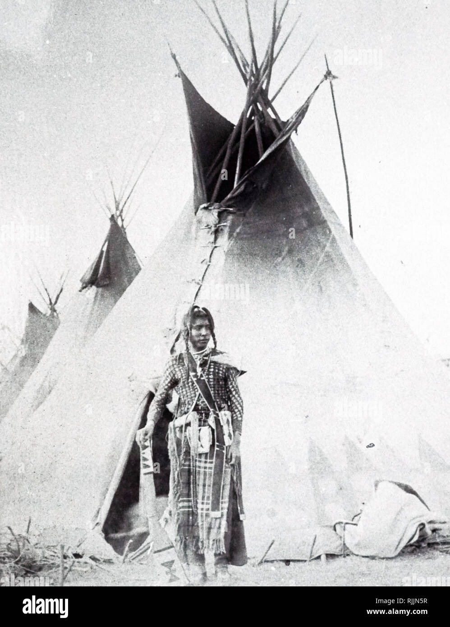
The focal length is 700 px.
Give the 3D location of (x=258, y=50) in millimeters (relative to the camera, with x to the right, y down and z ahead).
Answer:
(222, -1762, 4680)

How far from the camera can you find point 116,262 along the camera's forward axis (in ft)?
15.3

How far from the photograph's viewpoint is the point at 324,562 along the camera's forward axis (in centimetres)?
419

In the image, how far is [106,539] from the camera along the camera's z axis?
425 cm

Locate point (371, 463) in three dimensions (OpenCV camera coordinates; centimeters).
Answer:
(91, 93, 432)

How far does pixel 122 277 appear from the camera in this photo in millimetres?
4688

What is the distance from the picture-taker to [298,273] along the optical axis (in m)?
4.53

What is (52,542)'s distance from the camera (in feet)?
14.2

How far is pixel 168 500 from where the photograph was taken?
4234 mm

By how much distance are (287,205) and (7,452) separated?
244cm

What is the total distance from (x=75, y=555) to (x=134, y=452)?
731mm

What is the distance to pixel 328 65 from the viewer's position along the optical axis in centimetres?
467

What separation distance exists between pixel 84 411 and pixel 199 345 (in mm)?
848

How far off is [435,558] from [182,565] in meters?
1.53

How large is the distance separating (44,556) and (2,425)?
2.90 feet

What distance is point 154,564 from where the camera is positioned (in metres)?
4.23

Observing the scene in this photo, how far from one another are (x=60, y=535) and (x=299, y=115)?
10.2 ft
